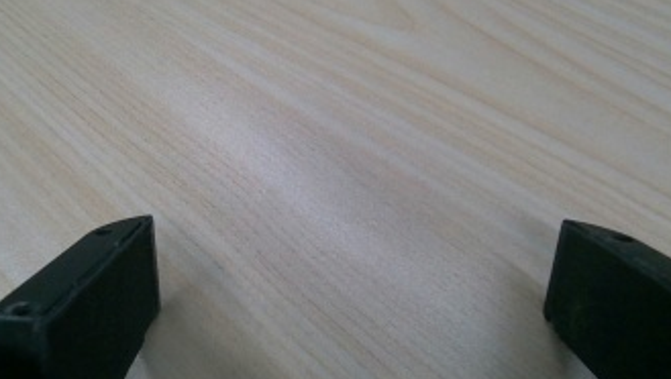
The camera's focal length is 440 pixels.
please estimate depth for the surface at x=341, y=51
Depth: 139 millimeters.
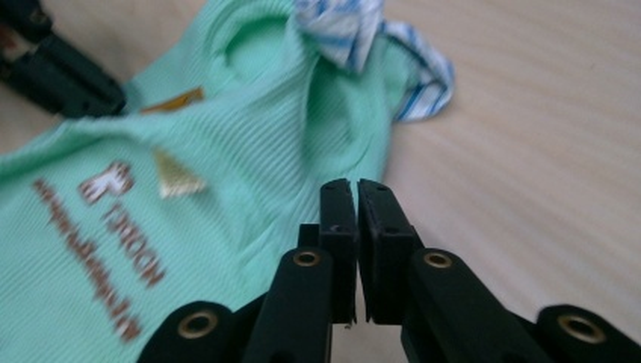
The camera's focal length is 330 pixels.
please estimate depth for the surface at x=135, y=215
Depth: 129 millimeters.
